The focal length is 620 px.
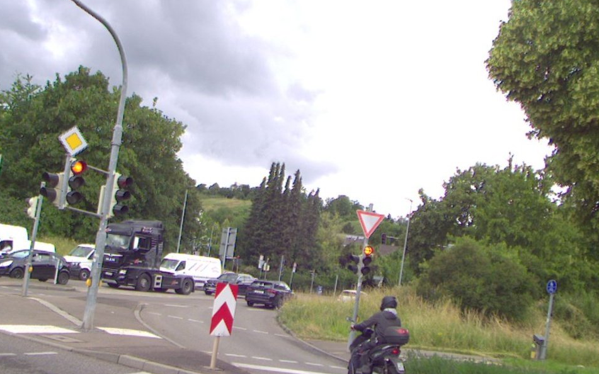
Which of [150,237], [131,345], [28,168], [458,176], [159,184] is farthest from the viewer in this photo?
[159,184]

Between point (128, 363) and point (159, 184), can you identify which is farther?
point (159, 184)

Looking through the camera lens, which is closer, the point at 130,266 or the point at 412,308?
the point at 412,308

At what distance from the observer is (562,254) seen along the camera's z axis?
111 feet

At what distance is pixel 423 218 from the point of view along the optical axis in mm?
44924

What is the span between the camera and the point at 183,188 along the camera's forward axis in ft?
237

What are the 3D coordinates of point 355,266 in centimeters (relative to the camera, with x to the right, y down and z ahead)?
(718, 983, 7977)

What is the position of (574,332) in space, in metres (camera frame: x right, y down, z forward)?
(12.09, 6.20, 27.55)

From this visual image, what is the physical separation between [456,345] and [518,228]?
509 inches

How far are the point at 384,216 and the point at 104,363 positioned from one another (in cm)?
1096

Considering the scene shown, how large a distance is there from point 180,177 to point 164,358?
5707 cm

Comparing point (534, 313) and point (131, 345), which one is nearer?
point (131, 345)

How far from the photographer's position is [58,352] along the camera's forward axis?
29.7ft

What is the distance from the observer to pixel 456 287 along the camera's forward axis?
26.2m

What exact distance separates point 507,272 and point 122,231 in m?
19.1

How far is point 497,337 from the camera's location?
23.5 m

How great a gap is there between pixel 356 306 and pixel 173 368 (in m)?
17.8

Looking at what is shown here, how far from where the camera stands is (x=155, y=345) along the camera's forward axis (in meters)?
11.3

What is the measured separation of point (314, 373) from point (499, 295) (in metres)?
17.4

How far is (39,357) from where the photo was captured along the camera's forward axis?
331 inches

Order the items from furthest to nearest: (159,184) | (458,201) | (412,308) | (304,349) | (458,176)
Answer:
(159,184) → (458,176) → (458,201) → (412,308) → (304,349)

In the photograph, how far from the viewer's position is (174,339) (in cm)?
1322

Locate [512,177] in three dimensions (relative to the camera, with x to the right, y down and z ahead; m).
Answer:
(12.31, -0.45, 37.34)
